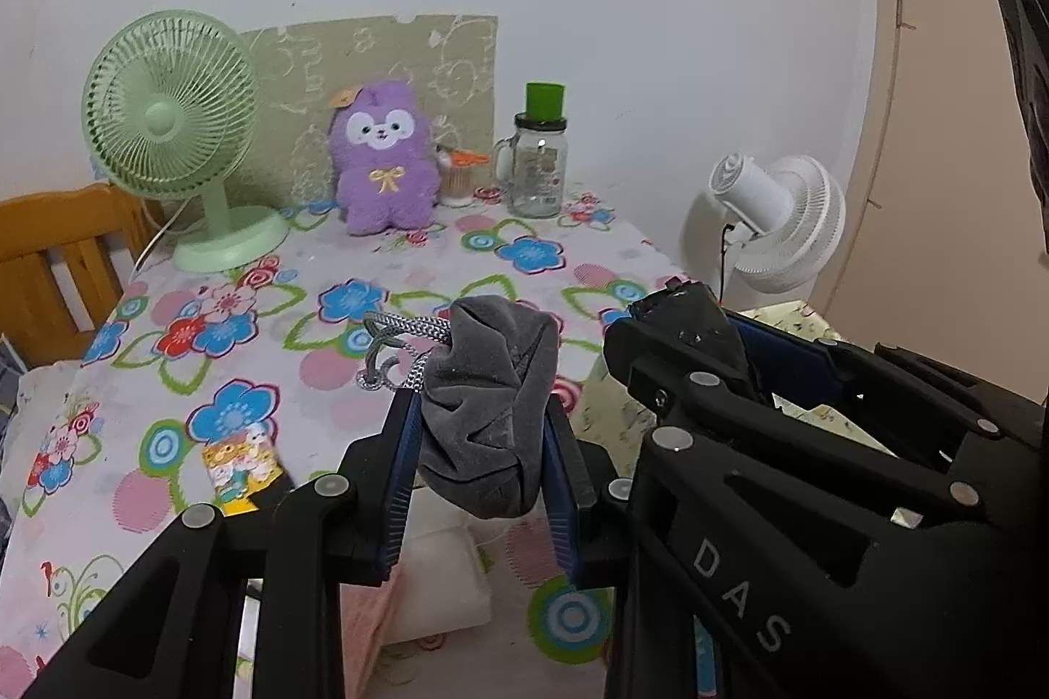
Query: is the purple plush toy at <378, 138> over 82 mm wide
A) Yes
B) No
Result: A
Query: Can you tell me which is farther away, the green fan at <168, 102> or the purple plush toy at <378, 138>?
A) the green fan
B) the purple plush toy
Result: B
